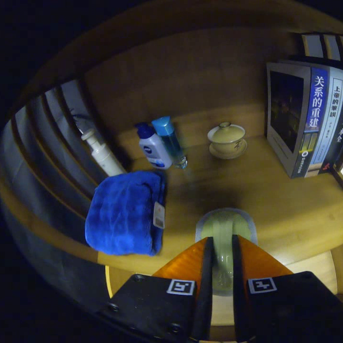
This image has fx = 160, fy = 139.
the lidded tea bowl at (227, 139) distance from viewpoint:
31.3 centimeters
foreground pick, the pump bottle at (101, 152) vs the folded blue towel at (125, 219):
the folded blue towel
the spot at (317, 250) distance from lens:
12.9 centimeters
the worktop at (294, 209) z-depth:
20.1 centimeters
